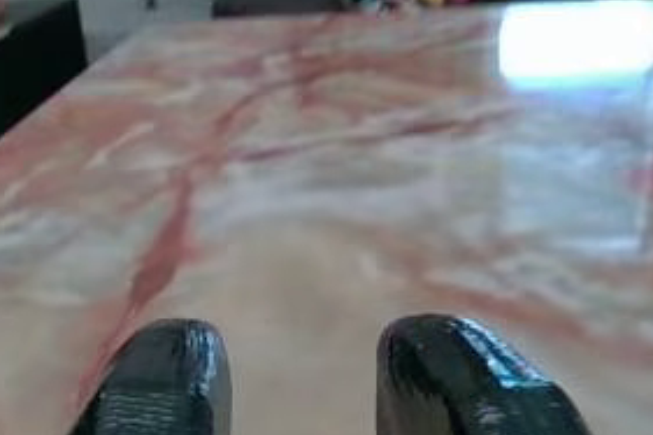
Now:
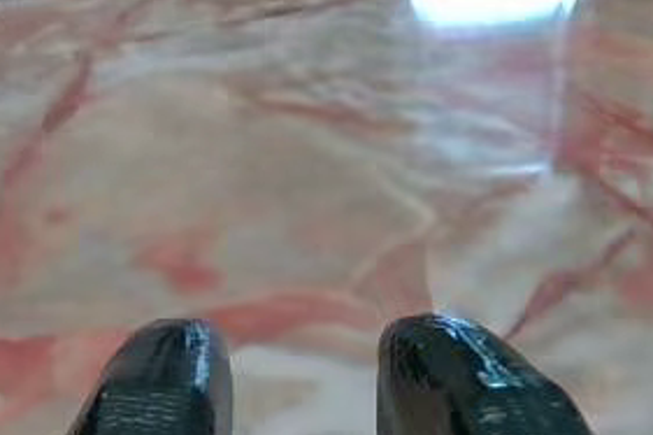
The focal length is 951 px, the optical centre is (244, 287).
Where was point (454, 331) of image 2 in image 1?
on the gripper
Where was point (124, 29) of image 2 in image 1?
[228, 138]
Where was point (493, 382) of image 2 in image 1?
on the gripper
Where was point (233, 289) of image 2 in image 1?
out of view
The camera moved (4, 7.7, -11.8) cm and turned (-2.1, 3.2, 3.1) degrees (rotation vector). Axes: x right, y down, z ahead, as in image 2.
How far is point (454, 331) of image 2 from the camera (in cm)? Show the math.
Same point in image 1: it moves with the camera, so can't triangulate
Depth by eye ≈ 9.3 cm
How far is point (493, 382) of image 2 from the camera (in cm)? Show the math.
Same point in image 1: it moves with the camera, so can't triangulate
Depth by eye ≈ 7.9 cm
